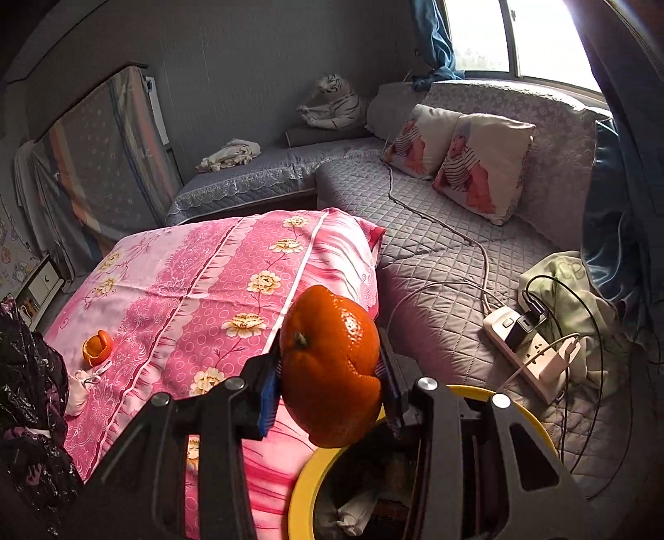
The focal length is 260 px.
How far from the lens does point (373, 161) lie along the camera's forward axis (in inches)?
50.29

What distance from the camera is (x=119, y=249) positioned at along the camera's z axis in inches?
22.60

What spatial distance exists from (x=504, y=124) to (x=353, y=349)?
920 millimetres

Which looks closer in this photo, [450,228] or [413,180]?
[450,228]

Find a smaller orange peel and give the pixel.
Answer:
(97, 346)

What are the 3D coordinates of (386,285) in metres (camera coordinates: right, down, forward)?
(0.125, 0.036, 0.567)

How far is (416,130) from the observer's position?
1.027m

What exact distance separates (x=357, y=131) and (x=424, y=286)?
1857mm

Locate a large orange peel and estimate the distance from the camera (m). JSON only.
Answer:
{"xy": [332, 366], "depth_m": 0.081}

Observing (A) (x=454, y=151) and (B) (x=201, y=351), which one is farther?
(A) (x=454, y=151)

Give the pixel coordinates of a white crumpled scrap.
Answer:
(79, 391)

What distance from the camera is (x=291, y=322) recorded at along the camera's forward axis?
98 millimetres

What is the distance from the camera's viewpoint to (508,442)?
0.046 metres

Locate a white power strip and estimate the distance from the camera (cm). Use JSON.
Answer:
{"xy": [527, 349], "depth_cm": 31.2}

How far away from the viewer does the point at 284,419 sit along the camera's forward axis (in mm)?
221

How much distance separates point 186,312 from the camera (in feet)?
1.108

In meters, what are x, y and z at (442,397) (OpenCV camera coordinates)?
(0.036, 0.041, 0.070)

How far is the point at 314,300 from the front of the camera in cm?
9.9

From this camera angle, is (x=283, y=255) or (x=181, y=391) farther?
(x=283, y=255)

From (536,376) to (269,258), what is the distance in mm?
473

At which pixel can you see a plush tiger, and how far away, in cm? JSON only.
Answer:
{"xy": [332, 104], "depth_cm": 180.9}

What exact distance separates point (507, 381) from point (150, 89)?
8.913 feet

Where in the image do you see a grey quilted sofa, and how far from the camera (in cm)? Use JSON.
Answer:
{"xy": [435, 257], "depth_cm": 57.6}
